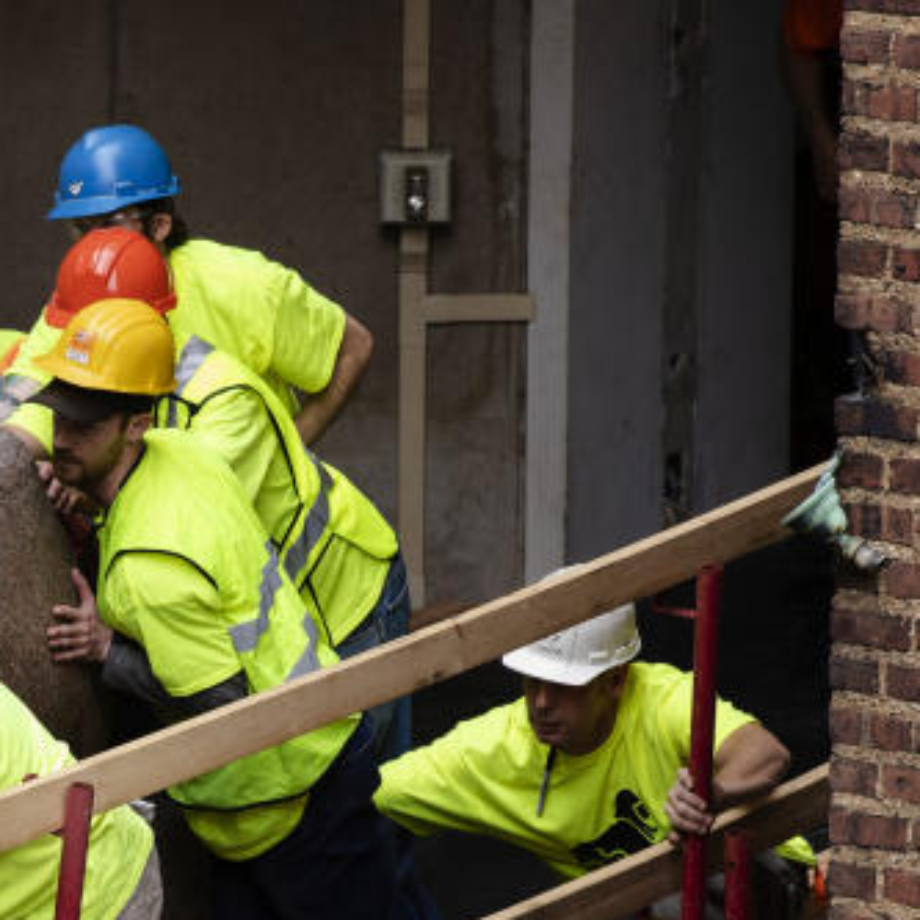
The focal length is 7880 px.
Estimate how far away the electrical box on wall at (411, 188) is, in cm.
2742.2
